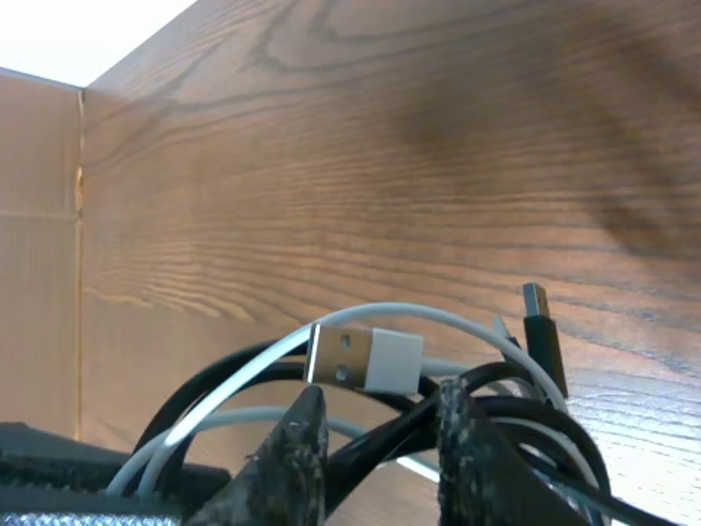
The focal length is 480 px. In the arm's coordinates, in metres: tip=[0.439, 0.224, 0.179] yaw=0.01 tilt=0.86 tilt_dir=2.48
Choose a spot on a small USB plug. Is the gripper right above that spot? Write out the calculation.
Small USB plug: pixel (361, 358)
Going straight down, the gripper lands at: (422, 418)
Error right in the image ≈ -0.011 m
Error up in the image ≈ 0.013 m
Image right, in the arm's axes = (cos(yaw), sin(yaw)) = (cos(0.01), sin(0.01)) = (1.000, 0.010)
Image up, in the arm's axes = (-sin(yaw), cos(yaw)) = (-0.010, 1.000)
Move = error right × image right + error up × image up = -0.011 × (1.000, 0.010) + 0.013 × (-0.010, 1.000) = (-0.011, 0.013) m
Goal = tip + move = (0.439, 0.224) + (-0.011, 0.013) = (0.428, 0.237) m
Distance to move = √((-0.011)² + 0.013²) = 0.017 m
Lined up (within 0.02 m)? 0.017 < 0.02, so yes
